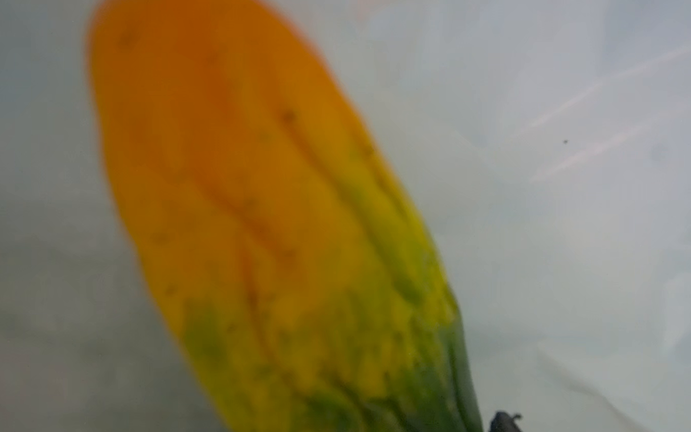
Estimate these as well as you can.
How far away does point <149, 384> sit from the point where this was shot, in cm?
about 8.8 centimetres
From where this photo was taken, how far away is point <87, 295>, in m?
about 0.086 metres
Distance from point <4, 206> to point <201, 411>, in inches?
about 2.3 inches
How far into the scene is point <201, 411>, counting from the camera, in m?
about 0.091 metres
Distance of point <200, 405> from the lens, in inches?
about 3.6 inches
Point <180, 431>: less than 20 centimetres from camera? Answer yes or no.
yes
